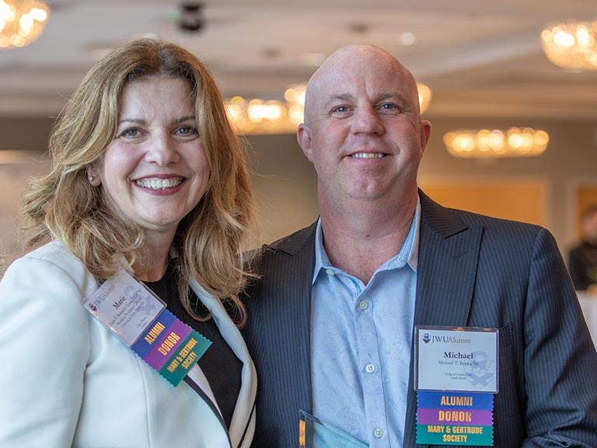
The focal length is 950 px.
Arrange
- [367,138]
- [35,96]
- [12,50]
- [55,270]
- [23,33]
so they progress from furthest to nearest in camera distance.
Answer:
[35,96] > [12,50] > [23,33] > [367,138] > [55,270]

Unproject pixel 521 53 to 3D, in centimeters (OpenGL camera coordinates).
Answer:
(209, 160, -898)

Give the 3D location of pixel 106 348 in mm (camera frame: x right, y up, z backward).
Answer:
(-353, -228, -1734)

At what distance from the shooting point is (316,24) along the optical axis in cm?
845

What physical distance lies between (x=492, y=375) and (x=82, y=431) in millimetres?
824

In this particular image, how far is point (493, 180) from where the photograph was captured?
13.5 m

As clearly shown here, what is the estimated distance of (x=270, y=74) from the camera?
1136 centimetres

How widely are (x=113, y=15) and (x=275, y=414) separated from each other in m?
6.35

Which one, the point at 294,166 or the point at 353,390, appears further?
the point at 294,166

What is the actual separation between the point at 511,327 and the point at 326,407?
0.42 metres

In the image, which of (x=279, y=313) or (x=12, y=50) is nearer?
(x=279, y=313)

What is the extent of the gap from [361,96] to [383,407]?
68cm

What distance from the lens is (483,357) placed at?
1953 millimetres

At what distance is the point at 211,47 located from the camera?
30.7ft

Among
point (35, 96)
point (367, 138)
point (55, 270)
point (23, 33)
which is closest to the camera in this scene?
point (55, 270)

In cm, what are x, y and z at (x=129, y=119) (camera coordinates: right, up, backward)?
(-33, 21, -186)

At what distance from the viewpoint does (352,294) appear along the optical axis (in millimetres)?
2114

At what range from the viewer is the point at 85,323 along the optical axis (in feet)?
5.65

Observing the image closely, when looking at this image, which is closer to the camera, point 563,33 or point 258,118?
point 563,33

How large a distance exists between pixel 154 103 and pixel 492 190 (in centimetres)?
1226

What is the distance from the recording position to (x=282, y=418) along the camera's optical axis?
205 cm

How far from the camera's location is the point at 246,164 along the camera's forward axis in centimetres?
232

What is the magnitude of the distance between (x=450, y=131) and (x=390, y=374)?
37.5ft
